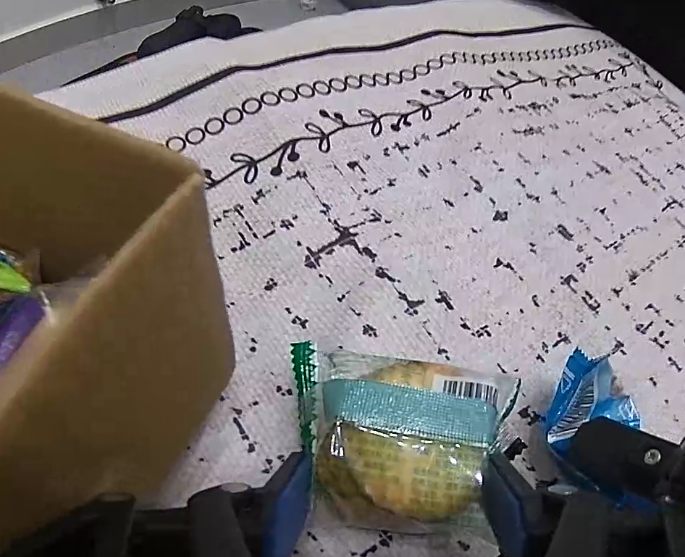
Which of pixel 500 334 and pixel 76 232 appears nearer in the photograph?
pixel 76 232

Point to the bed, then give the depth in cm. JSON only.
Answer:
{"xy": [549, 231], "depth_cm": 25.4}

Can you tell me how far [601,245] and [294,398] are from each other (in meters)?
0.177

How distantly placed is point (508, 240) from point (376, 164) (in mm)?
74

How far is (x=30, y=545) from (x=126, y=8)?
1282 mm

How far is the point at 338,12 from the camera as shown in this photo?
1.339 meters

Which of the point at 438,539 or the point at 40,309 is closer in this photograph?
the point at 40,309

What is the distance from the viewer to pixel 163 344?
0.119 meters

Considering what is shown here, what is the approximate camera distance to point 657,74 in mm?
402

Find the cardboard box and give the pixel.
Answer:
[43,318]

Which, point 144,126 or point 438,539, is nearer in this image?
point 438,539

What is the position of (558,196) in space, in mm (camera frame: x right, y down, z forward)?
(115, -46, 272)

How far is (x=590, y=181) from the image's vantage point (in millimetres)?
288

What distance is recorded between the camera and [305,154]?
0.254 meters

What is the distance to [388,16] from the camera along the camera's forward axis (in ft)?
1.181

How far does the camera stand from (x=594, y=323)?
0.744 feet

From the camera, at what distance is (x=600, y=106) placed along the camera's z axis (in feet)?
1.137

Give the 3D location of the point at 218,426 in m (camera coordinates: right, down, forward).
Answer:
(-0.044, 0.050, 0.178)

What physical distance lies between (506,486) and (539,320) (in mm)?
128

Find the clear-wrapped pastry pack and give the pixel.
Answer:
(405, 448)
